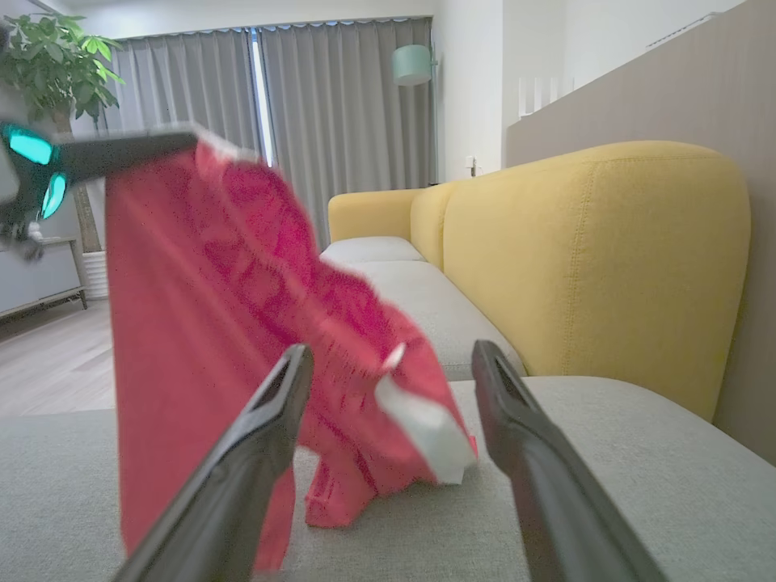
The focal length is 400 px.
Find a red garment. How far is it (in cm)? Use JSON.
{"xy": [226, 292], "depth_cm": 23.0}
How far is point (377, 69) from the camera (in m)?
3.373
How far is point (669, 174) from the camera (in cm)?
56.5
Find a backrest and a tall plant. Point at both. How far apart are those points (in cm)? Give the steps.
Backrest: pixel (596, 235), depth ≈ 58.9 cm
Tall plant: pixel (50, 65), depth ≈ 246.1 cm
Gap in the image plane ≈ 292.3 cm
Depth gap = 246.1 - 58.9 = 187.2 cm
Straight-line distance = sqrt(gap in the image plane^2 + depth gap^2) = sqrt(292.3^2 + 187.2^2) = 347.1 cm
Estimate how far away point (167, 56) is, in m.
3.279
